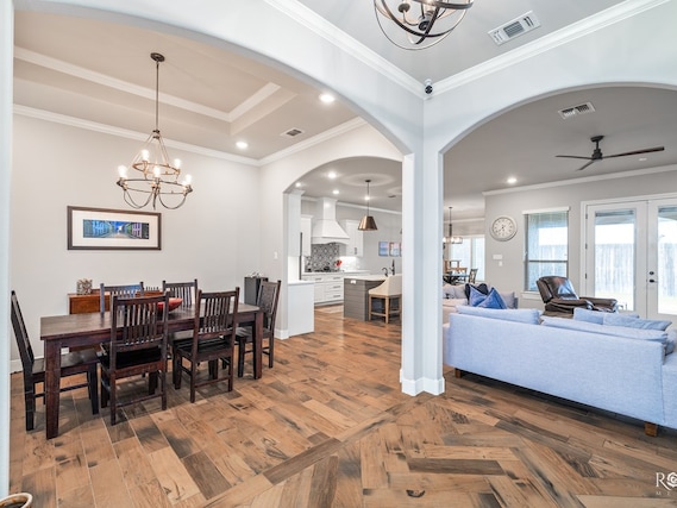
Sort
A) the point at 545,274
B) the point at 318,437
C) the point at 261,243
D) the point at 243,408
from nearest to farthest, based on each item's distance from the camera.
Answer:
1. the point at 318,437
2. the point at 243,408
3. the point at 261,243
4. the point at 545,274

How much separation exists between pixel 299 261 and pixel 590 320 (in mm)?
5592

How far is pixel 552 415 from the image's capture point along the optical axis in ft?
9.09

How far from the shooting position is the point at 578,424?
264 centimetres

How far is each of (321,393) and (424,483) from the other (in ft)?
4.63

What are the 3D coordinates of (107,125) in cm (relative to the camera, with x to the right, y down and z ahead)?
(-297, -166, 431)

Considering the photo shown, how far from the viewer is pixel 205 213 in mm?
5211

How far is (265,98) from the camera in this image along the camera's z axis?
148 inches

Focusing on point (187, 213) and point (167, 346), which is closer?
point (167, 346)

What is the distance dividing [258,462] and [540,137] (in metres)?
5.00

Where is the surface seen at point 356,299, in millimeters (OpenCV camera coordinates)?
(374, 939, 6952)

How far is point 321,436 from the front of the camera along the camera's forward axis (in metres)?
2.46

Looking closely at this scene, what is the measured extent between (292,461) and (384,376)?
170 centimetres

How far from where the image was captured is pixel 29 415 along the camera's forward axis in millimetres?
2476

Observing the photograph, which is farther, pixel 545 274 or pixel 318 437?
pixel 545 274

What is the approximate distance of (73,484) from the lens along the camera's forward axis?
192 cm

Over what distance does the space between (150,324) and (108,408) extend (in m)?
0.87

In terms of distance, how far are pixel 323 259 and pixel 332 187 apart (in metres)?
2.66

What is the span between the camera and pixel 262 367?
12.6 ft

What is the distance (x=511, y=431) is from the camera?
2.53 m

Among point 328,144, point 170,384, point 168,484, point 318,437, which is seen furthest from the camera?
point 328,144

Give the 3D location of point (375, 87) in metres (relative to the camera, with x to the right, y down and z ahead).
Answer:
(0.32, -1.42, 2.86)
